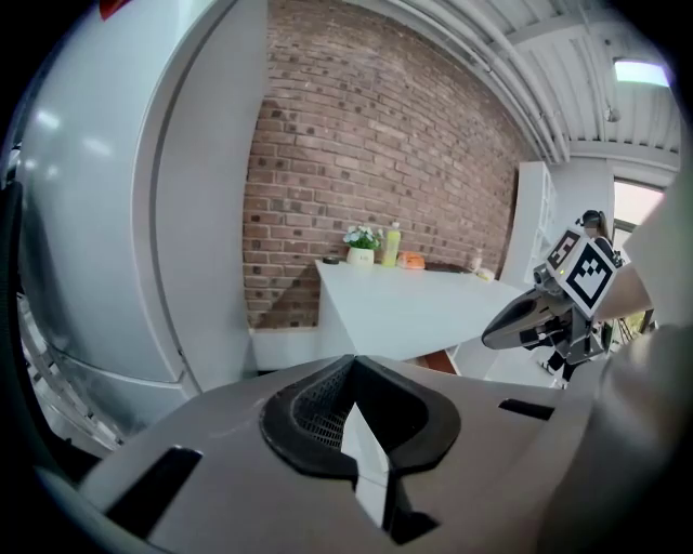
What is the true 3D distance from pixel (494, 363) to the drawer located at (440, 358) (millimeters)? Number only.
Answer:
367
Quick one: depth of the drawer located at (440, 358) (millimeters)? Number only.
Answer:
434
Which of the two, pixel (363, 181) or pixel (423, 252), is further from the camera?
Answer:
pixel (423, 252)
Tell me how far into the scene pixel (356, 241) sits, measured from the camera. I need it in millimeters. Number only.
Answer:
706
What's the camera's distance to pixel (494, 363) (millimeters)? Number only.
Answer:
514
